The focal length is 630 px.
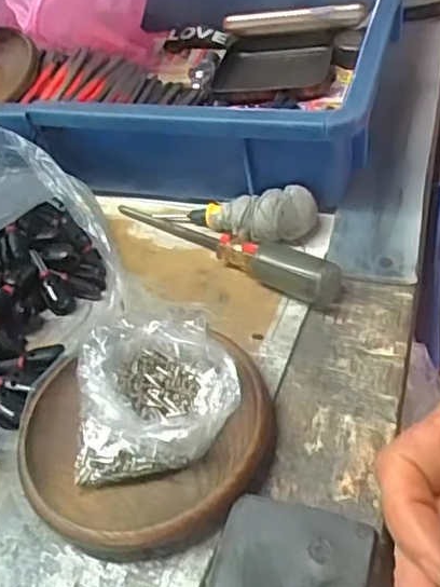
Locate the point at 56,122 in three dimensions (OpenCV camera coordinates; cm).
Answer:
(-10.6, -11.1, 40.0)

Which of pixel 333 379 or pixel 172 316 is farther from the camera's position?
pixel 172 316

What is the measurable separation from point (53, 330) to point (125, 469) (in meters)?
0.118

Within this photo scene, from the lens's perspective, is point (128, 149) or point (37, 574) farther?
point (128, 149)

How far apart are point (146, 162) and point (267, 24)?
0.206 metres

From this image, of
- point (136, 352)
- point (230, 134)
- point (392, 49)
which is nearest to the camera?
point (136, 352)

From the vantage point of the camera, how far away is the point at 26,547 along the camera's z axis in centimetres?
27.9

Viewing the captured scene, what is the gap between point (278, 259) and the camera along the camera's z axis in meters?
0.352

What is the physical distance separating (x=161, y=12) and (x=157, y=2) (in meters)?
0.011

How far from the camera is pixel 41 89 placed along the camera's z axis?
1.565ft

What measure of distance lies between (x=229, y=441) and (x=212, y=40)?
430mm

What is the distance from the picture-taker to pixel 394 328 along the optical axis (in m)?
0.333

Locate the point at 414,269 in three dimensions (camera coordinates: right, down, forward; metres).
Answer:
(0.107, -0.014, 0.347)

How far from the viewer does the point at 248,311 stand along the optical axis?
1.163 feet

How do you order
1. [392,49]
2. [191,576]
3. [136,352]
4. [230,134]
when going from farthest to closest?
[392,49] > [230,134] > [136,352] > [191,576]

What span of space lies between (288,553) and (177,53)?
48.1 cm

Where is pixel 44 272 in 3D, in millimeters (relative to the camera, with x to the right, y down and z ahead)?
(-106, -13, 377)

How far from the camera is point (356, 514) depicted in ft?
0.875

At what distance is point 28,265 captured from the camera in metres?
0.375

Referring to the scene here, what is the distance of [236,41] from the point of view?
1.850 feet

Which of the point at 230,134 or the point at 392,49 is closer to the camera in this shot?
the point at 230,134

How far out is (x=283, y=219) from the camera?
1.213 ft

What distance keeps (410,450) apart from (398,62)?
386 mm
